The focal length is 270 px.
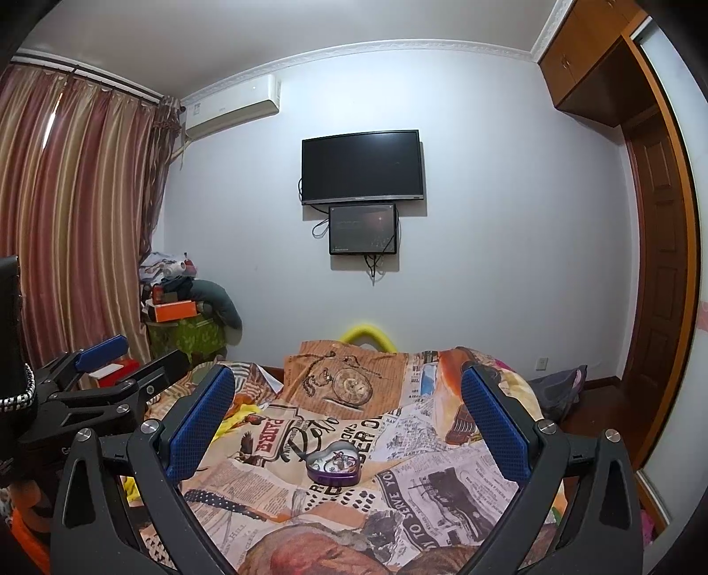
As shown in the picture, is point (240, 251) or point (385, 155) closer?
point (385, 155)

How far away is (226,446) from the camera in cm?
49.1

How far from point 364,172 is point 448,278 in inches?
31.45

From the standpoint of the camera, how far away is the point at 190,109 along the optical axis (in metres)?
1.635

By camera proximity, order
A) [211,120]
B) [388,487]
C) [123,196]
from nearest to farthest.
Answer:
[388,487]
[123,196]
[211,120]

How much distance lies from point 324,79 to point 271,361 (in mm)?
2090

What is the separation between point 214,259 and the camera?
187.9 centimetres

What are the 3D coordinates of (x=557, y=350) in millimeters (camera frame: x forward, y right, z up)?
(1417, 1453, -397)

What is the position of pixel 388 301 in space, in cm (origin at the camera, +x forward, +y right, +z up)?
(164.0, 26.5, -5.4)

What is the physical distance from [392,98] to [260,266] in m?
1.450

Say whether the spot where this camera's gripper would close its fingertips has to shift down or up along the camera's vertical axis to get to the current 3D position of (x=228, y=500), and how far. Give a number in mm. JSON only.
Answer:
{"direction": "down", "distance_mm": 306}

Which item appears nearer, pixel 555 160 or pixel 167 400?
pixel 167 400

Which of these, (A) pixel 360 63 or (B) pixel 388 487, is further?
(A) pixel 360 63

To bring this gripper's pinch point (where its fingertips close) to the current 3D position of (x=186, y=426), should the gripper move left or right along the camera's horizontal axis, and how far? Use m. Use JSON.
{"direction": "left", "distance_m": 0.055}

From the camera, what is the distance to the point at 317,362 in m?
0.858

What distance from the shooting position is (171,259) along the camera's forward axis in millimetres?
1763

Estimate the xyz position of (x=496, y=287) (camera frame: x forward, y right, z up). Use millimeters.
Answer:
(1476, 919, 28)

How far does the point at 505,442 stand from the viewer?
0.071 metres

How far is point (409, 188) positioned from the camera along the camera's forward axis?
1455 mm

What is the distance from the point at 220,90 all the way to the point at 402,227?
1942mm

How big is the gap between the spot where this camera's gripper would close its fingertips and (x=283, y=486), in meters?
0.415

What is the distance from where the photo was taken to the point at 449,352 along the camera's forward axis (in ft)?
3.162

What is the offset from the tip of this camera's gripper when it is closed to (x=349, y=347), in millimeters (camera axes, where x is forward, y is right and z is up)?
(883, 16, -171)

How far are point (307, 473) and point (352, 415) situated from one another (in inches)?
12.24

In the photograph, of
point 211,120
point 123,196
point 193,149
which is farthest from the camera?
point 193,149

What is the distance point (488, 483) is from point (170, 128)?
2.843 m

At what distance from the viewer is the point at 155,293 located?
1511 millimetres
